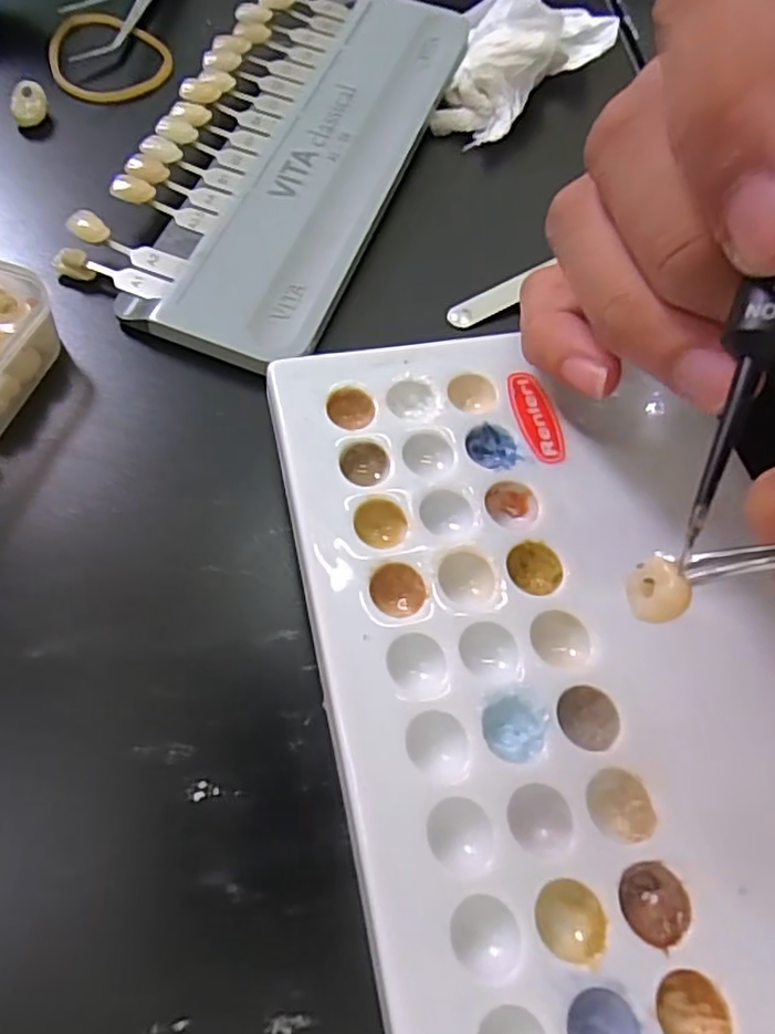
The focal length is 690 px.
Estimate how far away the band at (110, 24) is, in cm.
22.4
